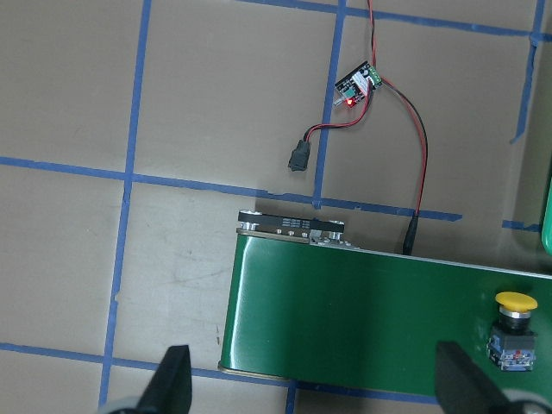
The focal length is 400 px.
How far are you from the yellow button? Measure from the fingertips.

14.3 inches.

